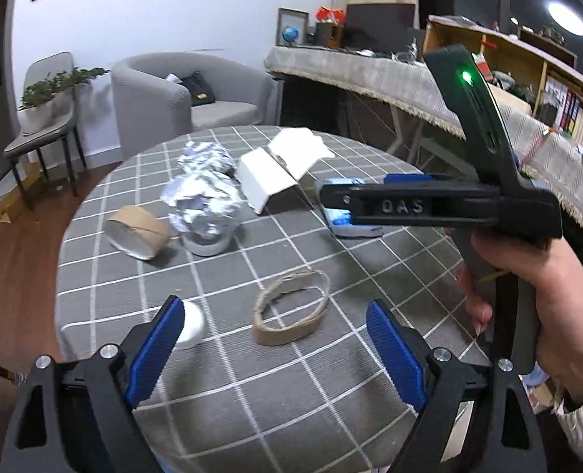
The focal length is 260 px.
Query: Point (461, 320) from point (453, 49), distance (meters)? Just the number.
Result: 0.189
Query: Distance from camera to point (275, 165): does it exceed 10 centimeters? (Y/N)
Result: Y
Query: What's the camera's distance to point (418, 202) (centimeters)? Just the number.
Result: 11.4
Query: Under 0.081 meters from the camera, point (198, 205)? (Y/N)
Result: N
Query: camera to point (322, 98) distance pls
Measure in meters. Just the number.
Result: 1.547
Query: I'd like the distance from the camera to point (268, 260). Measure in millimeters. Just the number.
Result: 194
